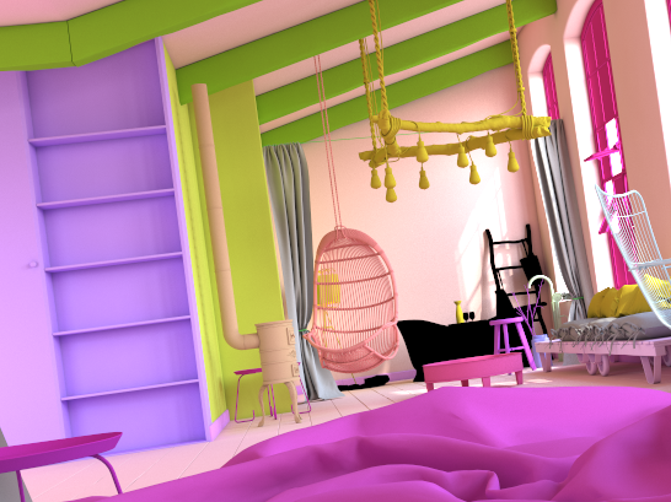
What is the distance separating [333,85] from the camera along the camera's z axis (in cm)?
1160

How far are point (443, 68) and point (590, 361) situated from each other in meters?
5.67

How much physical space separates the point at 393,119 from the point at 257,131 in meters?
2.07

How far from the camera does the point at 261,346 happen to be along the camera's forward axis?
8.84m

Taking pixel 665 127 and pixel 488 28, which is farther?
pixel 488 28

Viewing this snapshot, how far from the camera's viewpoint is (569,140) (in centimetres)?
1190

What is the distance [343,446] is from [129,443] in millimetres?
6867

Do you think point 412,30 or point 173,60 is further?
point 412,30

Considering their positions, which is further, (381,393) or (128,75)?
(381,393)

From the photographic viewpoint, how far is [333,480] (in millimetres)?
1503

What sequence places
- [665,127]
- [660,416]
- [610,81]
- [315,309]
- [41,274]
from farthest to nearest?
[610,81]
[315,309]
[665,127]
[41,274]
[660,416]

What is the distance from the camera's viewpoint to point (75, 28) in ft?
24.4

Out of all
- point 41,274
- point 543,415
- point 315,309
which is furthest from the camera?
point 315,309

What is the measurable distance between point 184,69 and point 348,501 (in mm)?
8520

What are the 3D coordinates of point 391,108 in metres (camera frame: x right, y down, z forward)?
(0.71, -1.79, 13.77)

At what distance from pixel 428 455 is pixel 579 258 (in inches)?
412

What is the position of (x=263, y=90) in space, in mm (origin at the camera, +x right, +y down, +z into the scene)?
(-726, -1652, 11437)

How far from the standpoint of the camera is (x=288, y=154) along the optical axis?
38.9 ft

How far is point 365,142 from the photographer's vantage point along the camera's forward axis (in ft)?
45.3

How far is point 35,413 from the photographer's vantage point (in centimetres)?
799

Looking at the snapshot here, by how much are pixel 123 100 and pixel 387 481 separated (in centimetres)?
730

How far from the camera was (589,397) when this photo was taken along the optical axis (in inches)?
82.7

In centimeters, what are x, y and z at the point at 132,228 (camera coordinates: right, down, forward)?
(-151, -16, 839)
